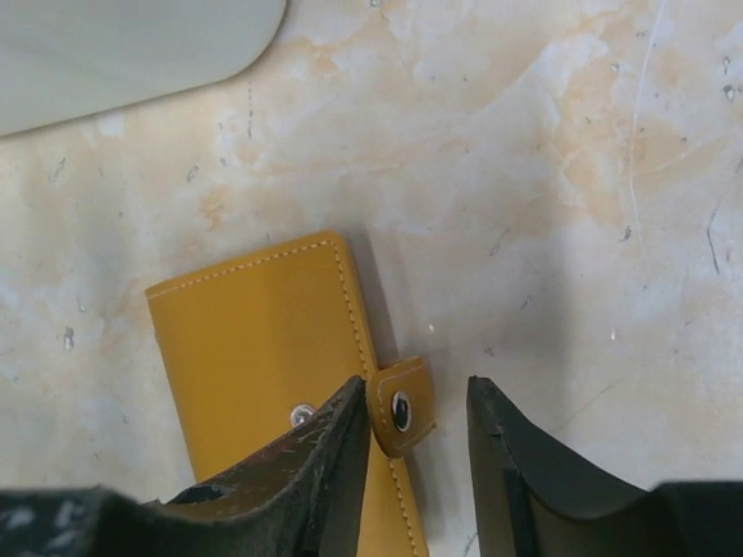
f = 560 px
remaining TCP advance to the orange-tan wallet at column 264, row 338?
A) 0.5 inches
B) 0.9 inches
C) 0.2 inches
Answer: B)
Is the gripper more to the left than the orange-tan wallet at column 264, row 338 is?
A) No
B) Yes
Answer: A)
